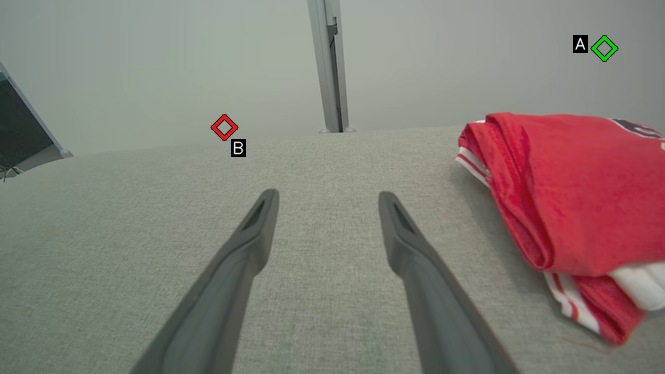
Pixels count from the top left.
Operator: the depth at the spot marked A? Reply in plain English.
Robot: Depth: 50.3 cm.
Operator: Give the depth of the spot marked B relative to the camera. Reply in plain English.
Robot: Its depth is about 73.6 cm.
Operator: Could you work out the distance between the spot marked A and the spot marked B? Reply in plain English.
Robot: It comes to 92.5 cm.
